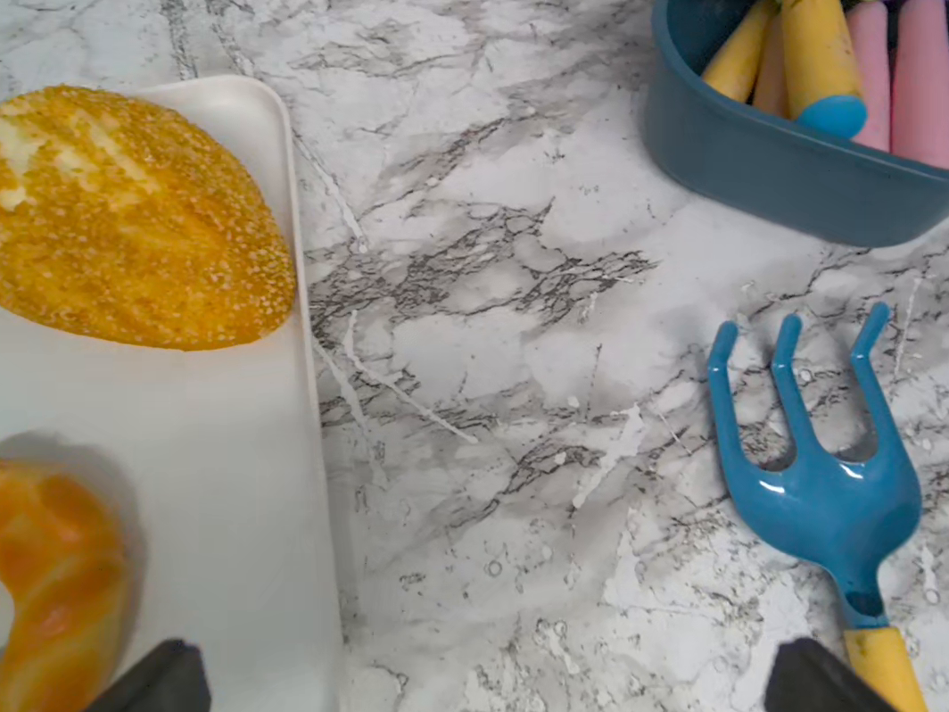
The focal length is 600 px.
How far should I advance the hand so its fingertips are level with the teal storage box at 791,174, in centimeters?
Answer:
approximately 17.9 centimeters
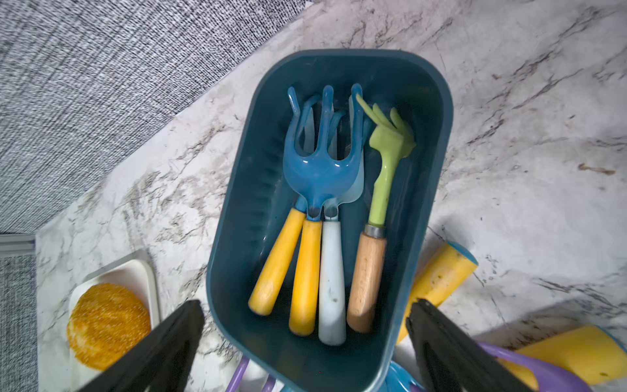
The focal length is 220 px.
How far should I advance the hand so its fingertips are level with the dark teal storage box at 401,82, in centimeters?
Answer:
approximately 12.9 centimeters
